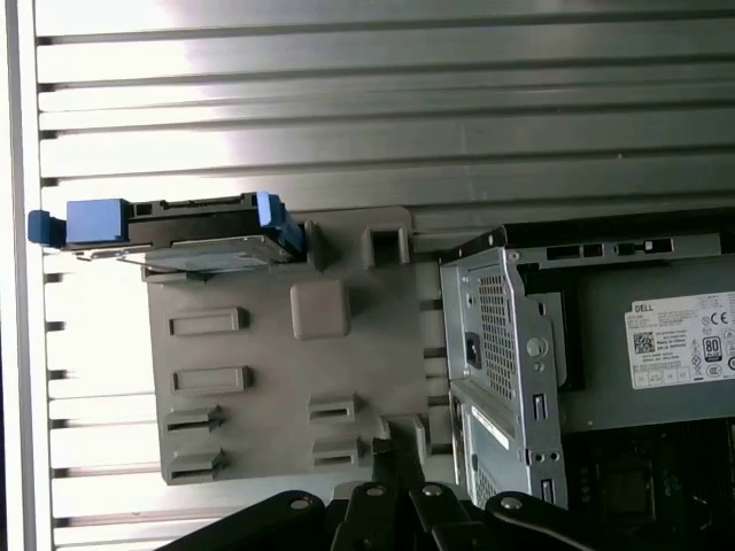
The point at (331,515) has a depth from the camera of 11cm.
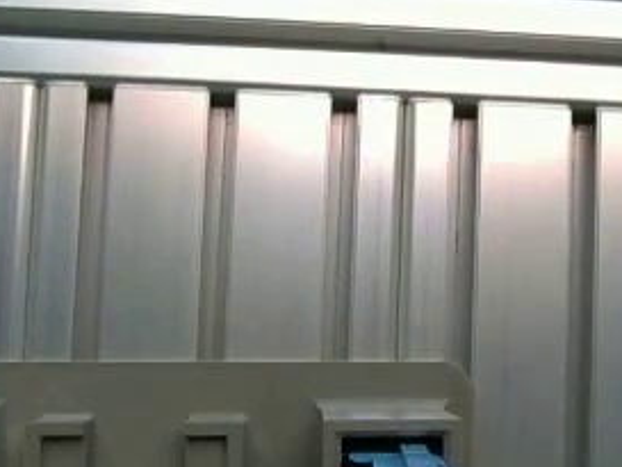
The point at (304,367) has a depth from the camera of 28cm.
